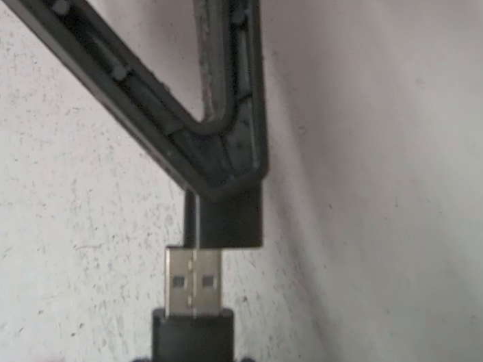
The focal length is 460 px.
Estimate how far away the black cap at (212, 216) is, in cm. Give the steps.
True size ≈ 1.7 cm
Edge pixels: (183, 217), (262, 215)
Size in the image = √((262 − 183)² + (217 − 215)²) = 79 px
Depth = focal length × true size / size in the image = 460 × 1.7 / 79 = 9.9 cm
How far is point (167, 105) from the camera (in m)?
0.089
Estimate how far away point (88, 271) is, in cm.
17.3
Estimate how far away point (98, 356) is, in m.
0.162
